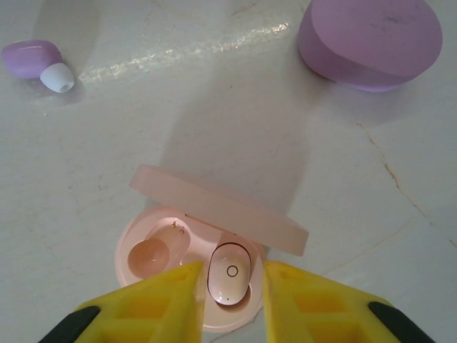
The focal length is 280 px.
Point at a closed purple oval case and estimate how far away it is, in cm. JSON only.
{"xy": [371, 39], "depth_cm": 11.4}
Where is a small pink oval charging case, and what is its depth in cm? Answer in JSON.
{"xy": [214, 207], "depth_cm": 7.3}
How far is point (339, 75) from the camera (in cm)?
12.5
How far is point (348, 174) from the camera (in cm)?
13.3
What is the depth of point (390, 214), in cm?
13.3
